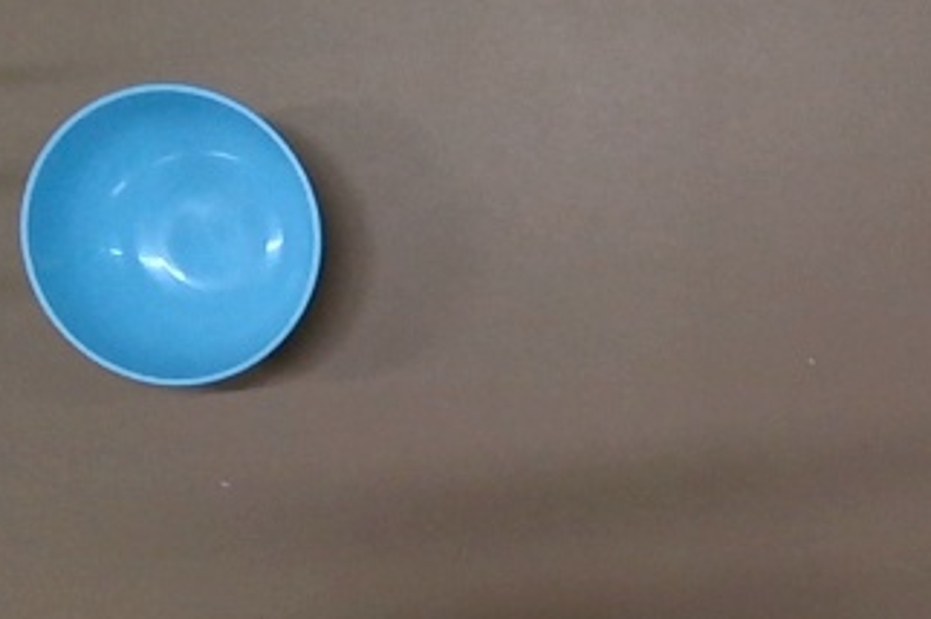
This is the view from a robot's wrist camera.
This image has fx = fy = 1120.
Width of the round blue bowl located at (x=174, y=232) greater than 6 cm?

yep

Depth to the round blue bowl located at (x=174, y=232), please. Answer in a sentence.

Seen from the camera, the round blue bowl located at (x=174, y=232) lies at a depth of 53.7 cm.

